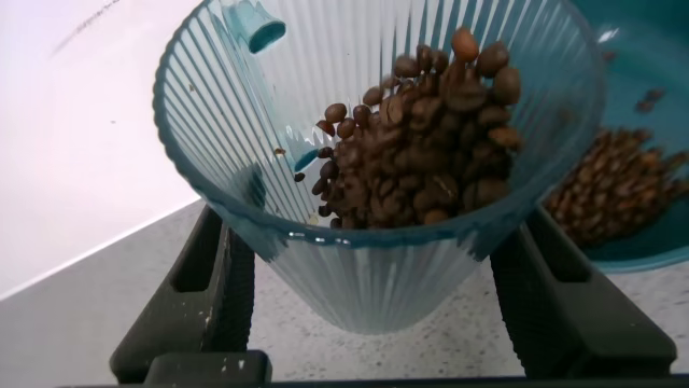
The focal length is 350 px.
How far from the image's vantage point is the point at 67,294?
54.8 centimetres

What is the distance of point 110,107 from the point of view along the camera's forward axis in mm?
338

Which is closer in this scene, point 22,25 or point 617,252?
point 617,252

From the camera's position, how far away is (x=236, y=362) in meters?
0.061

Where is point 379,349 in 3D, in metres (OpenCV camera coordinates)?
(0.033, 0.125, 0.275)

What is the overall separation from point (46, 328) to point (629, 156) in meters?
0.757

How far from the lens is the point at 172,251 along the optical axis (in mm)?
458

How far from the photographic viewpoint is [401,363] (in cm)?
26.3

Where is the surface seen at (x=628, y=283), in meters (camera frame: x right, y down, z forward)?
(0.182, 0.057, 0.215)

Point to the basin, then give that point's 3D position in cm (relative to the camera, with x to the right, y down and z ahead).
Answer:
[646,65], at (22.5, -9.3, 25.1)

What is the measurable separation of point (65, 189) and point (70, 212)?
0.189ft

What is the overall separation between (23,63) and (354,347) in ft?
1.203

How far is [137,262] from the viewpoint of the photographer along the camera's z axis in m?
0.487

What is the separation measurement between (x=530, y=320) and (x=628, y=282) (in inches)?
7.47

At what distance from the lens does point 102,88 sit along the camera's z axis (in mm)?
321

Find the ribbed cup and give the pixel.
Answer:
[366,274]

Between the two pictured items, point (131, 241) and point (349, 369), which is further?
point (131, 241)

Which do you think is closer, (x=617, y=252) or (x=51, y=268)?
(x=617, y=252)

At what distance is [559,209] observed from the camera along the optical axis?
23.6 cm
